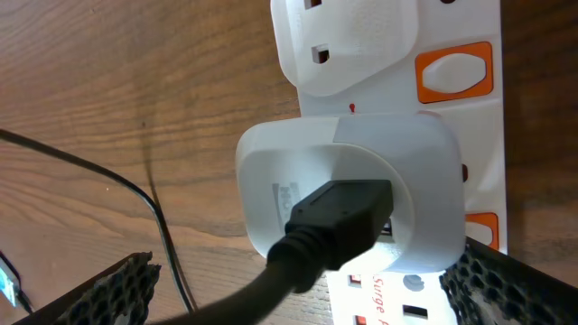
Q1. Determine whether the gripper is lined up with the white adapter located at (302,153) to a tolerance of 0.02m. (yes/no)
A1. No.

